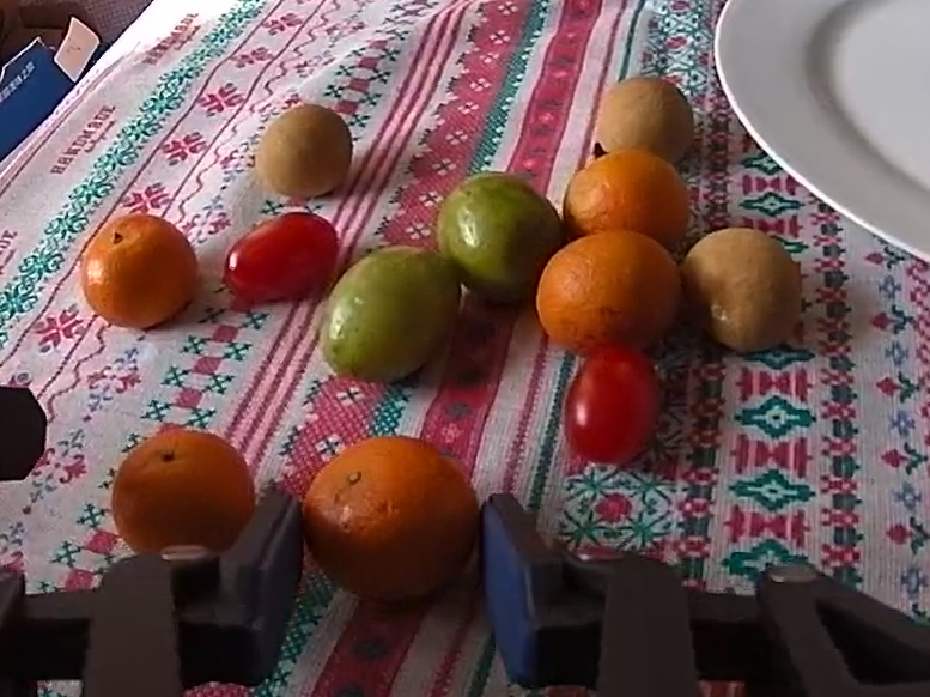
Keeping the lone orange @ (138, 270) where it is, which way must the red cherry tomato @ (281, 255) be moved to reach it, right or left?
left
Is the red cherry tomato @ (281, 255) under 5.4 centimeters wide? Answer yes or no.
yes
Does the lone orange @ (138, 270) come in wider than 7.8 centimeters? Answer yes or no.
no
